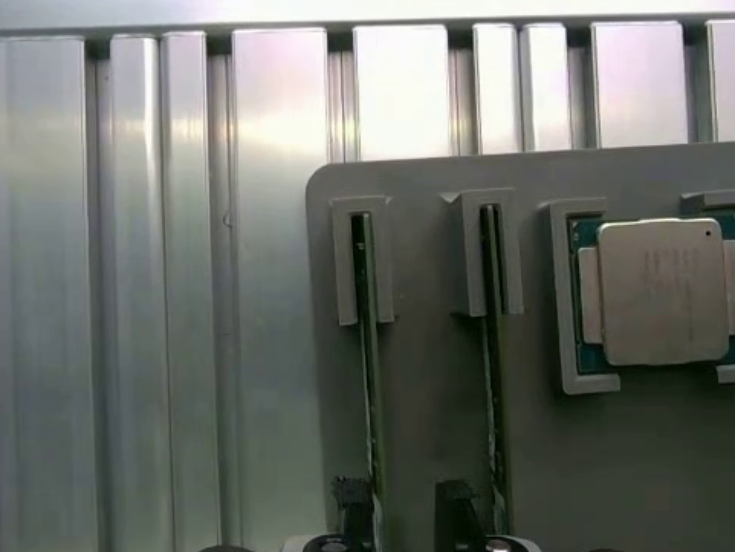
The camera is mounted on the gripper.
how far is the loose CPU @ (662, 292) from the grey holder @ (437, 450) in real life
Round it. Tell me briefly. The grey holder @ (437, 450) and the loose CPU @ (662, 292) sit about 8 cm from each other.
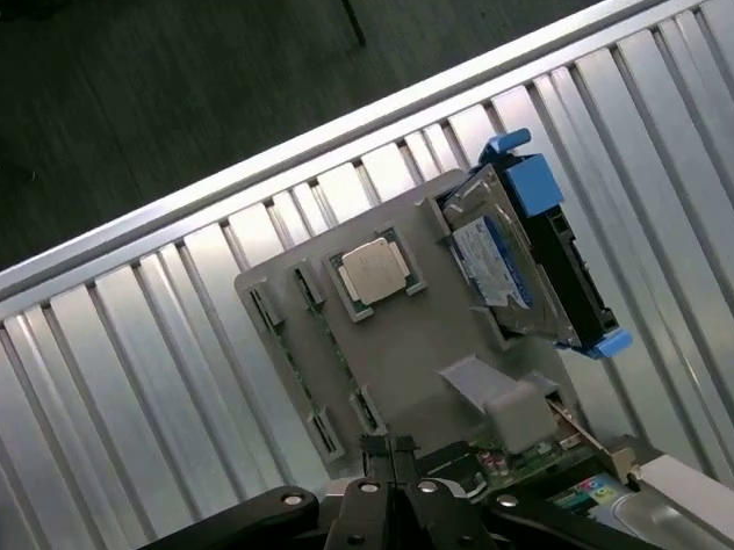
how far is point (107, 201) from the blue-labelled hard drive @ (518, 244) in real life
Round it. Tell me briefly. The blue-labelled hard drive @ (518, 244) and point (107, 201) sit about 126 cm from each other.
